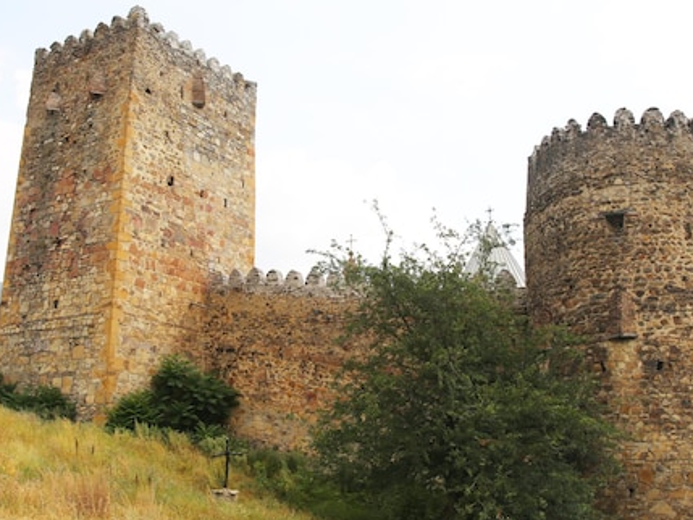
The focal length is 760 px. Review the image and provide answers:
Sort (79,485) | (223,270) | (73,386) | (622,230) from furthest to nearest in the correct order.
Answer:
1. (223,270)
2. (73,386)
3. (622,230)
4. (79,485)

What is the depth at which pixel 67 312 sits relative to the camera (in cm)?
1555

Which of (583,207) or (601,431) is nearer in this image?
(601,431)

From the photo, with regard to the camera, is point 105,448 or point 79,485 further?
point 105,448

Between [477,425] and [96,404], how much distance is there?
307 inches

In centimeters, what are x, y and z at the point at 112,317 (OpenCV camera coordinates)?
(-457, 112, 1485)

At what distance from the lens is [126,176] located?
1563cm

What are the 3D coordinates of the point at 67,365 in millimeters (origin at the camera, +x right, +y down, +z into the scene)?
(-5574, 2113, 15171)

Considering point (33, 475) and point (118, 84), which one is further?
point (118, 84)

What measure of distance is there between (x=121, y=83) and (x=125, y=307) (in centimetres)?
490

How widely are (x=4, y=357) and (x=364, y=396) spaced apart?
9.33 m

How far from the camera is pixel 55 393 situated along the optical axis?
49.3ft

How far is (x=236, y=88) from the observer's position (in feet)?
62.8

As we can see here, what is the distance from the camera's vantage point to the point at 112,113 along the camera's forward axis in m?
16.2

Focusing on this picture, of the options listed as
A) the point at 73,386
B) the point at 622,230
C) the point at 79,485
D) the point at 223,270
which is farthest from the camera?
the point at 223,270

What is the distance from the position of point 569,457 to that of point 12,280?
12295mm

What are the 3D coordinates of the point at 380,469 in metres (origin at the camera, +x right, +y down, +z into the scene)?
(0.50, 3.07, 11.10)

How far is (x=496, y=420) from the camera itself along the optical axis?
10221mm

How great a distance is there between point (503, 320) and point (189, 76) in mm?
10099

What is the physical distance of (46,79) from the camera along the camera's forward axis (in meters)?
17.9

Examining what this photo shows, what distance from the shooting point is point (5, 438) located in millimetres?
11774

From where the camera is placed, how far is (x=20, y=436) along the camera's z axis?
12.1 metres

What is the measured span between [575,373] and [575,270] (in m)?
1.75
